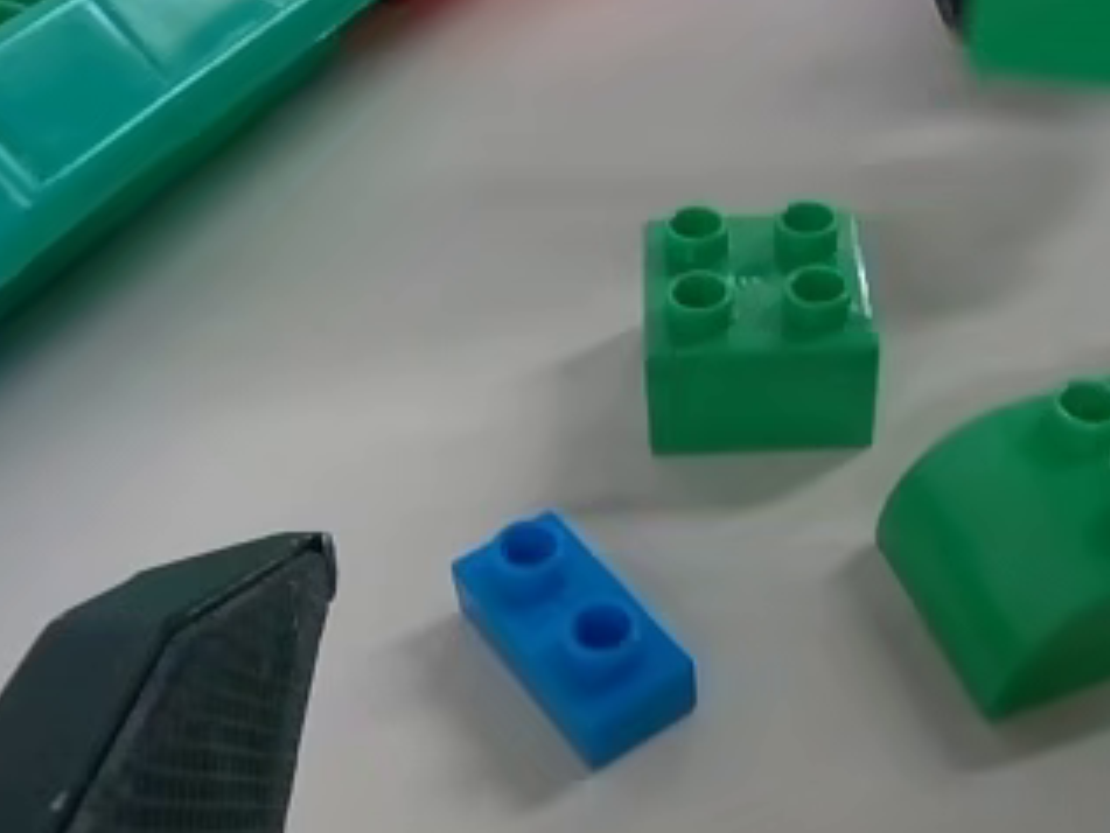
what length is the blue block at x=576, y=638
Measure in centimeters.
3.1 cm.
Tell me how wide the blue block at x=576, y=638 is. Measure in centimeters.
1.7 cm.
